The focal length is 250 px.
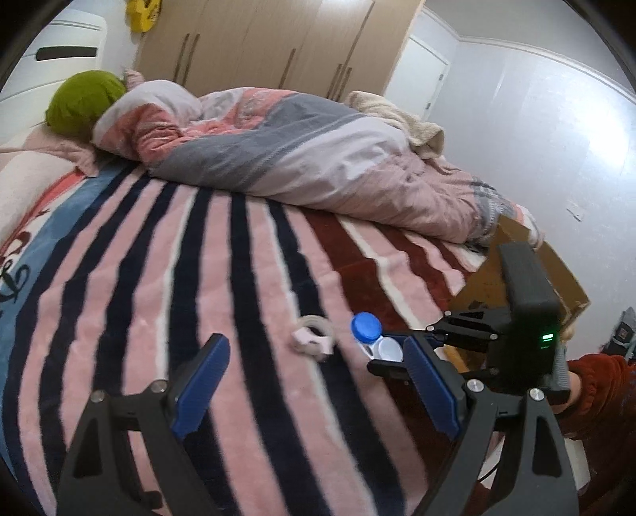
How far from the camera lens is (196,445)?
0.423 feet

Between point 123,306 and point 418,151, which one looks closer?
point 123,306

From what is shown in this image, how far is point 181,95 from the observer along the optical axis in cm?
40.7

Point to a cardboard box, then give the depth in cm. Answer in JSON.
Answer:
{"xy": [481, 285], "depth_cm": 29.8}

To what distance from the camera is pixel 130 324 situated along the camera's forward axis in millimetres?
179

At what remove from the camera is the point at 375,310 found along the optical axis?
0.30 m

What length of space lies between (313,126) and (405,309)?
1.352 ft

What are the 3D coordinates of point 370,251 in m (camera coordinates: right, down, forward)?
(0.091, -0.028, 0.403)

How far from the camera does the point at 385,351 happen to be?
0.21 meters

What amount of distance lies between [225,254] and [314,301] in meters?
0.13

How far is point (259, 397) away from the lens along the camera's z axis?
180 millimetres

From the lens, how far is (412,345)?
0.11m

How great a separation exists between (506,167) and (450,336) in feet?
7.97

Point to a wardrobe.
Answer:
(278,43)

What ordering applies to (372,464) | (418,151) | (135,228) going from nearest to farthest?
1. (372,464)
2. (135,228)
3. (418,151)

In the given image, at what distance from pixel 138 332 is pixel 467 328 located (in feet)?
1.00

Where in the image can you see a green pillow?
(83,101)

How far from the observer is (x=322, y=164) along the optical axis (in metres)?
0.42

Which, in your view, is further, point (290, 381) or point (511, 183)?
point (511, 183)

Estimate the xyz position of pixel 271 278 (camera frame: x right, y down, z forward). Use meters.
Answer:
(-0.053, 0.011, 0.286)
